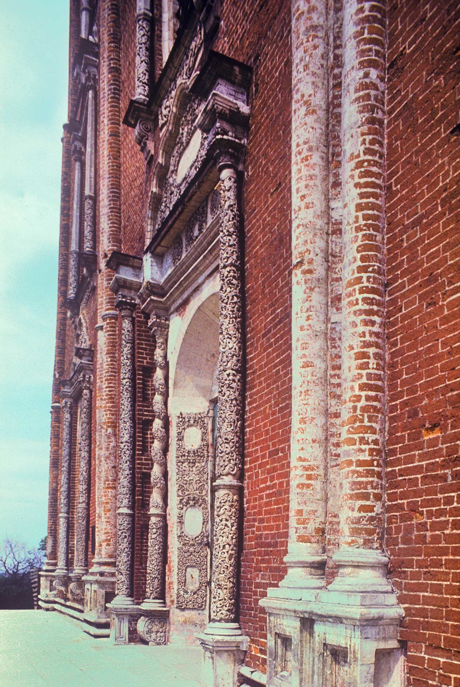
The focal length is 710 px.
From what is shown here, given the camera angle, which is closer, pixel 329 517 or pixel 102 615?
pixel 329 517

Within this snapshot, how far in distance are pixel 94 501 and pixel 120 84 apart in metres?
8.49

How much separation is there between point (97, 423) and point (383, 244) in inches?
363

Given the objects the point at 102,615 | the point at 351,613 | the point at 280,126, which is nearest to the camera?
the point at 351,613

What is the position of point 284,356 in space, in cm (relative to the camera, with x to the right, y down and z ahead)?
(47, 11, 615)

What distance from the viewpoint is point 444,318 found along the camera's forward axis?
4.12 meters

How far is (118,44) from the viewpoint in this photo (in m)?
14.4

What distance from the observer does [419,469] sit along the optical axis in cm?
422

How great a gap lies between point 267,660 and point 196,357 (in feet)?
16.8

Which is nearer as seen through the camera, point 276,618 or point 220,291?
point 276,618

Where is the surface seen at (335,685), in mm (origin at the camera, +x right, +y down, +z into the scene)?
(637, 2065, 4301)

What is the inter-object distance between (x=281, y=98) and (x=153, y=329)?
16.2 feet

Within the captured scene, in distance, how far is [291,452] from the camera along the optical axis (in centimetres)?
539

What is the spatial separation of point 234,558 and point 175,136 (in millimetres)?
6316

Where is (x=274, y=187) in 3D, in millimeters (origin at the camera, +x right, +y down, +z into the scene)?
(414, -1450, 6617)

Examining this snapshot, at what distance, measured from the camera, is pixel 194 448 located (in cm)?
1009

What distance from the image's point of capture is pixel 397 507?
438 cm

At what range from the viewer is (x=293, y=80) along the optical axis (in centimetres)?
589

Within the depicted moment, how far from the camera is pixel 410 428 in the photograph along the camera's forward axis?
171 inches

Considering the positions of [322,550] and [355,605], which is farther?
[322,550]

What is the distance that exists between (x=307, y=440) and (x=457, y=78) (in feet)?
8.62

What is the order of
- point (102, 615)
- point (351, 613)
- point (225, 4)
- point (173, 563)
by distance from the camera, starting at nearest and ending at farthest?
point (351, 613) → point (225, 4) → point (173, 563) → point (102, 615)

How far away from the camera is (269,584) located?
20.2 ft
